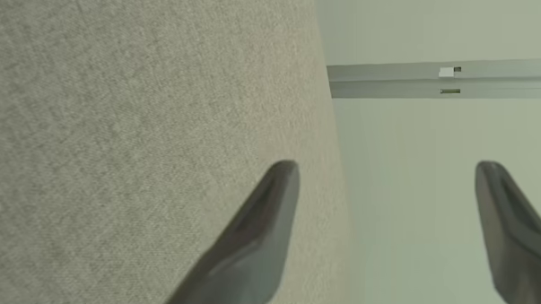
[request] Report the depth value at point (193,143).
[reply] 0.213 m
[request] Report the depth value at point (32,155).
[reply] 0.147 m
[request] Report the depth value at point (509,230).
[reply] 0.076 m
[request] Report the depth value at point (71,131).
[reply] 0.158 m
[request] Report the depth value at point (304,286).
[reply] 0.338 m
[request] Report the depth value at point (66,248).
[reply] 0.158 m
